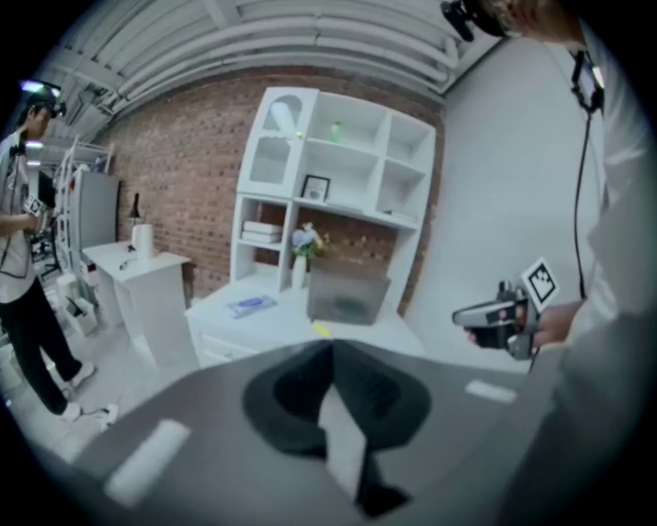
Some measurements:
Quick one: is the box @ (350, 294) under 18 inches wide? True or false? true
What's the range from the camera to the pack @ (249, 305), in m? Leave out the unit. 0.613
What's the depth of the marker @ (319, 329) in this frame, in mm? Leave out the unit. 598
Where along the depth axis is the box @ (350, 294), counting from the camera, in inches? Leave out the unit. 24.7
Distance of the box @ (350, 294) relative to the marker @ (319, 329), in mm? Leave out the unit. 191
